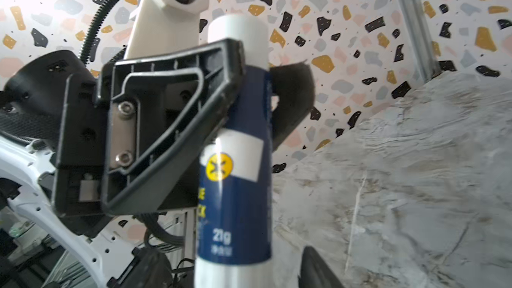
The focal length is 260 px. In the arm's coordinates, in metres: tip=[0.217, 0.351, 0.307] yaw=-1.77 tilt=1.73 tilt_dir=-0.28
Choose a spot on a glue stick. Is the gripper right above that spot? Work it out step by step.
Glue stick: pixel (233, 196)
Where the gripper would land: (228, 260)
Error right in the picture ≈ 0.016 m
Error up in the picture ≈ -0.008 m (measured in the arm's xy plane; from this camera angle, the point appears above the landing spot)
Picture right, in the arm's axes = (cos(yaw), sin(yaw)) = (cos(-1.77), sin(-1.77)) = (-0.198, -0.980)
Picture up, in the arm's axes = (-sin(yaw), cos(yaw)) = (0.980, -0.198)
Move = error right × picture right + error up × picture up = 0.016 × (-0.198, -0.980) + (-0.008) × (0.980, -0.198) = (-0.011, -0.014) m
Target = tip + move = (0.217, 0.351) + (-0.011, -0.014) = (0.206, 0.337) m
Distance to move = √((-0.011)² + (-0.014)²) = 0.018 m
Lined up (within 0.02 m)? 0.018 < 0.02, so yes
